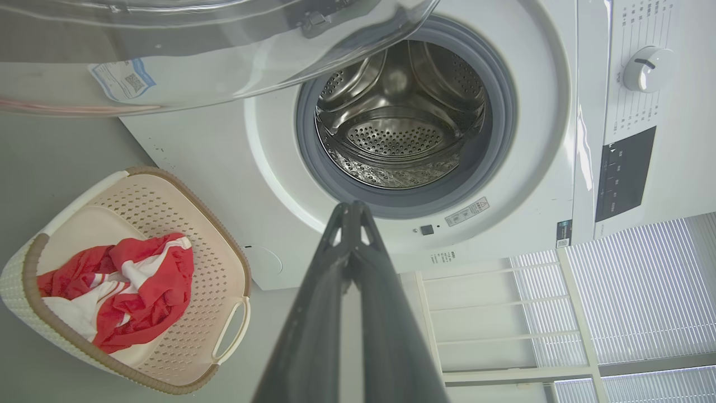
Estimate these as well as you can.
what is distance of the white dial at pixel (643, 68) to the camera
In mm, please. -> about 335 millimetres
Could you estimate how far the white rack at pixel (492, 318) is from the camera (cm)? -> about 183.9 centimetres
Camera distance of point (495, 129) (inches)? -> about 16.6 inches
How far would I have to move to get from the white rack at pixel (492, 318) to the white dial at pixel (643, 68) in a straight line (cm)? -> about 189.4 centimetres
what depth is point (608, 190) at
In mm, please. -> about 448 millimetres
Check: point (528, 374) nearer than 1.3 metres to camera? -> nope
